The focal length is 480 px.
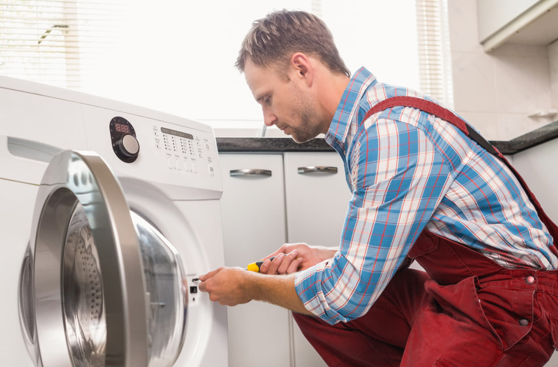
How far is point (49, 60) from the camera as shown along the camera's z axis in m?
2.00

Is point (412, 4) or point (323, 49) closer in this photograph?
point (323, 49)

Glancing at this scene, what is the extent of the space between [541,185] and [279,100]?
1.01 meters

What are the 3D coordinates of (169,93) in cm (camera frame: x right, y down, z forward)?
(-48, -39, 209)

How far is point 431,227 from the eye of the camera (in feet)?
2.95

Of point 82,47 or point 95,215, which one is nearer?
point 95,215

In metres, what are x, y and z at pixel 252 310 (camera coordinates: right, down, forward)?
(-0.08, 0.39, 1.45)

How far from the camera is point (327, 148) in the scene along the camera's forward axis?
1562 millimetres

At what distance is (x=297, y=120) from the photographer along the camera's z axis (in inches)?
43.3

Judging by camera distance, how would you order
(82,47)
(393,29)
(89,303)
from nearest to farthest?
(89,303) < (82,47) < (393,29)

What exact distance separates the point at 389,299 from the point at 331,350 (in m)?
0.19

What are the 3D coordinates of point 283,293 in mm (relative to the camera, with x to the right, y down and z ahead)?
(8, 218, 941)

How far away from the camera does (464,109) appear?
2.26m

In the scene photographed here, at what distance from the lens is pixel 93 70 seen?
201 cm

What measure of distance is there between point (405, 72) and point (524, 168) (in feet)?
2.97

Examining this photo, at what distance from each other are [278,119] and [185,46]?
1178mm

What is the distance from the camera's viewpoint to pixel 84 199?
505 mm

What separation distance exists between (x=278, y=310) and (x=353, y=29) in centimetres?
148

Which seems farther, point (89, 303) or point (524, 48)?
point (524, 48)

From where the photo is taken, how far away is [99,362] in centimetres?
70

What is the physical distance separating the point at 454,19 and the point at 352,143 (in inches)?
65.3

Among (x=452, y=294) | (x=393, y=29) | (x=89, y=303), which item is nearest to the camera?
(x=89, y=303)

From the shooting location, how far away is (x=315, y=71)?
1.08 m
